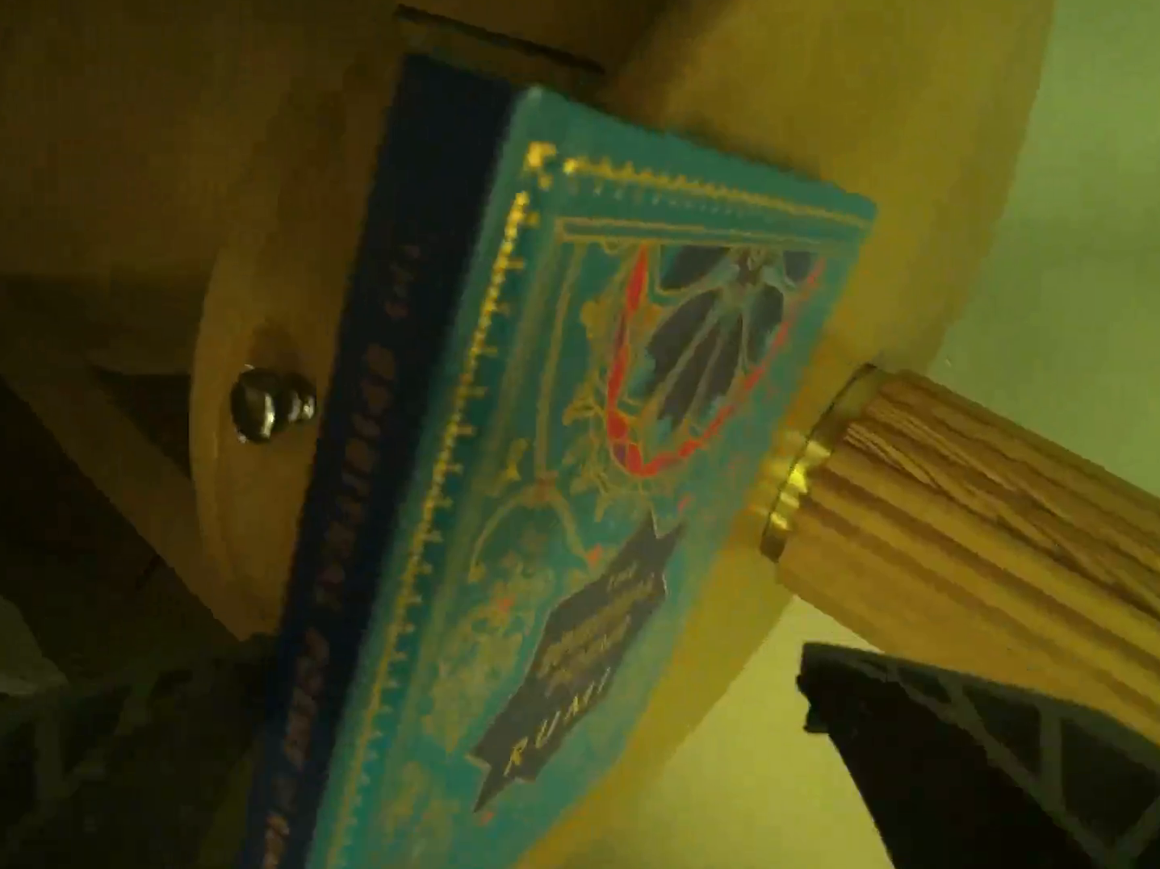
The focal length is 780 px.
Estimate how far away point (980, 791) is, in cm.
7.2
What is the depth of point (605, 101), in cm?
14.0
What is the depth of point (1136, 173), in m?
0.498
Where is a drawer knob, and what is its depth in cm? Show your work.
Pixel: (261, 404)
Opposite edges: (232, 417), (310, 382)
Apparent span = √((310 − 232)² + (417 − 382)²) = 85 px
Physical span ≈ 2.1 cm
Depth = focal length × physical span / apparent span = 780 × 2.1 / 85 = 19.3 cm
